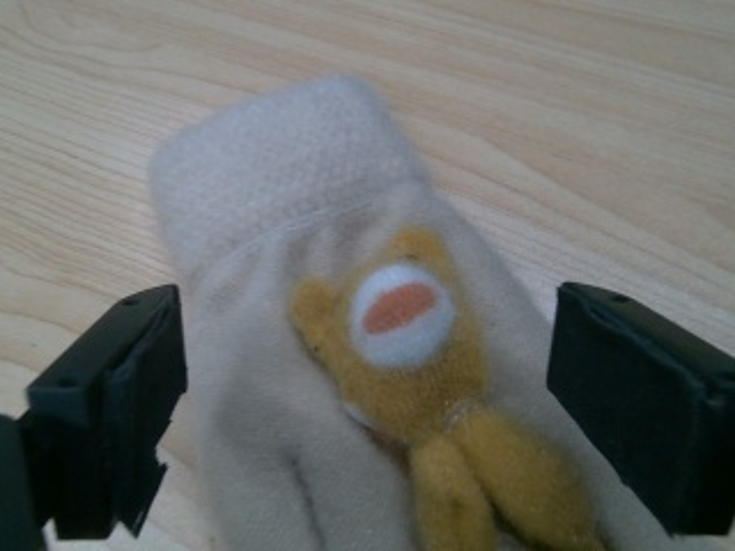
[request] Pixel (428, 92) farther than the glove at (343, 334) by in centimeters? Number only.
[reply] 6.6
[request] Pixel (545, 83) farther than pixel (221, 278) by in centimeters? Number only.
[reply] 4.1
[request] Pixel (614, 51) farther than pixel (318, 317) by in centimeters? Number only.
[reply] 6.4
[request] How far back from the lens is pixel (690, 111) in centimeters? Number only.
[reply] 16.3
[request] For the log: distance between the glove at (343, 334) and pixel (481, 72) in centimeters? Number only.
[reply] 11.5
